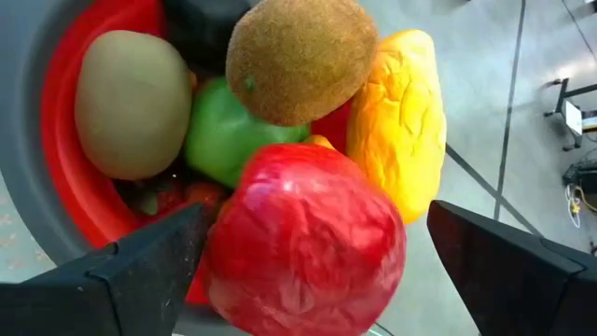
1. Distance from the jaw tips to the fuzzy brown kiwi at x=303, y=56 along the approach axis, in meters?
0.027 m forward.
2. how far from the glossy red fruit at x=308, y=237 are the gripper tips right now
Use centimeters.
Roughly 1.9 cm.
